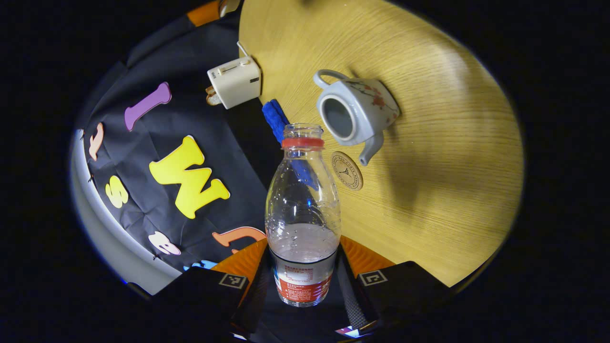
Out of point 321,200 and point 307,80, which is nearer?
point 321,200

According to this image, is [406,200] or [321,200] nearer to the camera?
[321,200]

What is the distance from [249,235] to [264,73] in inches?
31.52

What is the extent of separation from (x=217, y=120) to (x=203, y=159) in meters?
0.202

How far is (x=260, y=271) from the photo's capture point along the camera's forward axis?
8.0 cm

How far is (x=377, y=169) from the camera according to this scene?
8.46 inches

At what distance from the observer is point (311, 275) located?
0.091m

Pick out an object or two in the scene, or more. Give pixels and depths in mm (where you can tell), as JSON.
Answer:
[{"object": "water bottle", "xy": [302, 224]}, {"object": "coaster", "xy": [347, 170], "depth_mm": 304}, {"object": "teapot", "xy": [355, 109]}, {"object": "counter", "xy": [429, 200], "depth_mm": 139}, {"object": "boxy cream toaster", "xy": [234, 82], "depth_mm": 347}]

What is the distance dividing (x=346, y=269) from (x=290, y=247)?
0.042 metres

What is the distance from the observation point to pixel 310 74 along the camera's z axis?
19.8cm

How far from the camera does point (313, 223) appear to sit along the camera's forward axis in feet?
0.303

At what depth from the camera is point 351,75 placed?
135mm

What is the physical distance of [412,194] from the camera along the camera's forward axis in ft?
0.540

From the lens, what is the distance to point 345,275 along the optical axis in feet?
0.250

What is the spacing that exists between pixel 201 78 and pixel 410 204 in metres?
0.879

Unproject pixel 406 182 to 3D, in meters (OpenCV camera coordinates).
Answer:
(0.138, 0.012, 0.167)

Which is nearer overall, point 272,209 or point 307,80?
point 272,209

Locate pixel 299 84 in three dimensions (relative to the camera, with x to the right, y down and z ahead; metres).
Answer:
(-0.005, -0.199, 0.246)
